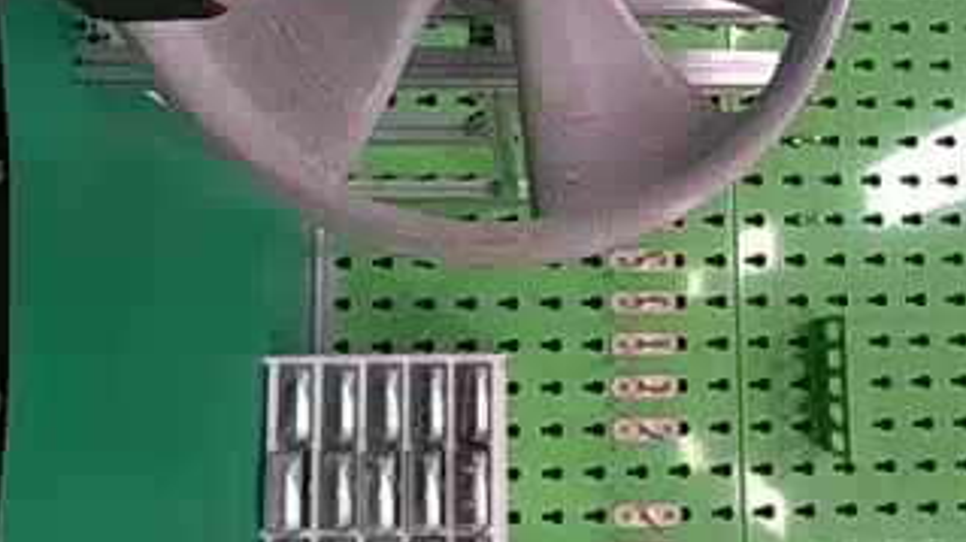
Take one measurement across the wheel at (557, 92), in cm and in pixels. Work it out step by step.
Actual size ≈ 23.3 cm
Opposite edges: (165, 92), (807, 92)
Apparent size = 807 - 165 = 642 px
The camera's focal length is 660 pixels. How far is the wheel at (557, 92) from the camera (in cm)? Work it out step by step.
Depth = focal length × actual size / apparent size = 660 × 23.3 / 642 = 24.0 cm
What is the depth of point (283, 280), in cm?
67.1
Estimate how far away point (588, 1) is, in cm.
25.6
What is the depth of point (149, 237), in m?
0.44
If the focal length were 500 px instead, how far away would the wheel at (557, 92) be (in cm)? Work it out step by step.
Depth = focal length × actual size / apparent size = 500 × 23.3 / 642 = 18.1 cm
